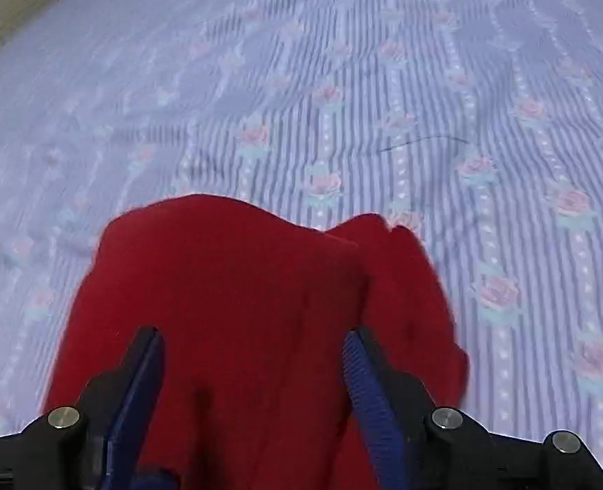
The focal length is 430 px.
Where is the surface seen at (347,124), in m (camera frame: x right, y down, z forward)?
(0.031, -0.079, 0.277)

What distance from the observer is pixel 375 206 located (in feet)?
0.766

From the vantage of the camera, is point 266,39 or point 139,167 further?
point 266,39

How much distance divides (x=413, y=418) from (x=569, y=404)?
123 mm

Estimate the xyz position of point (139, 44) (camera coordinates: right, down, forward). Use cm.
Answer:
(-19.6, -24.7, 46.1)

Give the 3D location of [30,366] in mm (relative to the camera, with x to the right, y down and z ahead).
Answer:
(-168, 81, 225)

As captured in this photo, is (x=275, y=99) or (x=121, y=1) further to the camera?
(x=121, y=1)

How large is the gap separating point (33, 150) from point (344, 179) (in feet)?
1.091

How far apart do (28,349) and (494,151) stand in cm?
31.6

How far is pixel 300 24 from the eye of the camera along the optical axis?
37.7cm

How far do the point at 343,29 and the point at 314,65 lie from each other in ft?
0.203

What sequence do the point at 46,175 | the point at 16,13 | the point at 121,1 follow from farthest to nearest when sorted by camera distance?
the point at 16,13 > the point at 121,1 > the point at 46,175

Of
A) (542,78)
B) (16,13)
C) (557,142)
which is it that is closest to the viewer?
(557,142)

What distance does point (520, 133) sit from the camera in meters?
0.236

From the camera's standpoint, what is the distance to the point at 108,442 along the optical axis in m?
0.067

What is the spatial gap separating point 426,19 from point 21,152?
42.8 cm

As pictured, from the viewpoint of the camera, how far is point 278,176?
0.264 m

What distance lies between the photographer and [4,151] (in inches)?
15.68

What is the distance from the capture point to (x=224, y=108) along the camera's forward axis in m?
0.321

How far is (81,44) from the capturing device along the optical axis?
54.2 centimetres

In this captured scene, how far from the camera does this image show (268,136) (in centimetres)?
28.8

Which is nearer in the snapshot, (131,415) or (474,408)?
(131,415)

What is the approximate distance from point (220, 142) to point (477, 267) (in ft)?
0.636
